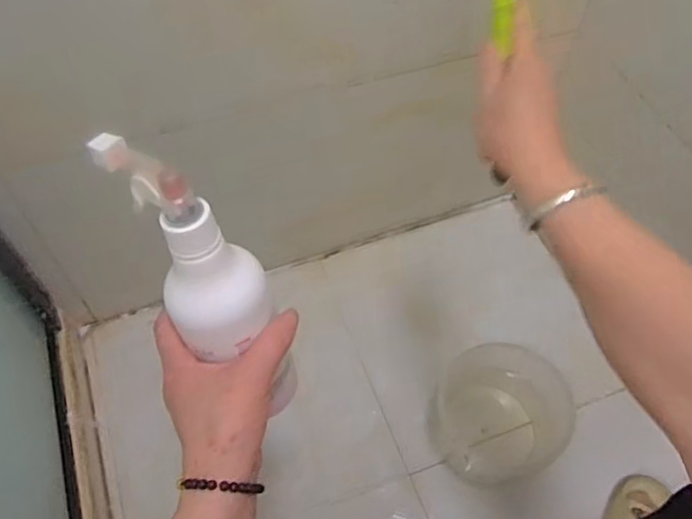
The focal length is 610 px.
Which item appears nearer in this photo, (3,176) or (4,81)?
(4,81)

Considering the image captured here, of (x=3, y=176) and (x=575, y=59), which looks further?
(x=575, y=59)

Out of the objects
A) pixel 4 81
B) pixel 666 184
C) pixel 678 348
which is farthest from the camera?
pixel 666 184

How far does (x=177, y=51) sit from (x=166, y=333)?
0.40 metres

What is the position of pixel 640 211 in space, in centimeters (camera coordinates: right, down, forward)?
(39.8, -6.4, 83.2)

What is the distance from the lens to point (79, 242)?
83.3 cm

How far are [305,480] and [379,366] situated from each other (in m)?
0.21

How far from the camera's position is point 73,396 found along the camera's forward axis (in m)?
0.88

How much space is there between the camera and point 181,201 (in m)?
0.34

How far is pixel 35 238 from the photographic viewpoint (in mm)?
797

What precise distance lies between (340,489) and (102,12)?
2.181ft

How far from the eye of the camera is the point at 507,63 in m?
0.46

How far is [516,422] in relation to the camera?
895 mm

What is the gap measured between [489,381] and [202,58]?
59.4 centimetres

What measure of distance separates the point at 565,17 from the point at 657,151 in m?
0.22

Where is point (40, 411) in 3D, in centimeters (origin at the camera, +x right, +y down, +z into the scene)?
(-39.7, 19.8, 79.8)

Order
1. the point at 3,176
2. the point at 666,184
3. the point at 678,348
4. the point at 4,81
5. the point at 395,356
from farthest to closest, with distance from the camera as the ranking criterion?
the point at 395,356 → the point at 666,184 → the point at 3,176 → the point at 4,81 → the point at 678,348

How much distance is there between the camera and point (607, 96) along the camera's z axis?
32.70 inches

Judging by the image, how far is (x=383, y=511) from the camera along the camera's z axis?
858 millimetres

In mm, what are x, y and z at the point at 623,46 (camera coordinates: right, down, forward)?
(358, -275, 791)

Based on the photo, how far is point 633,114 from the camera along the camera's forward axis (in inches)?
31.82

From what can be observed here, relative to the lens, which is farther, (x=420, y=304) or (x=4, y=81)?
(x=420, y=304)

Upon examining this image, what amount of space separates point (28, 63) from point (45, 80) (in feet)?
0.09
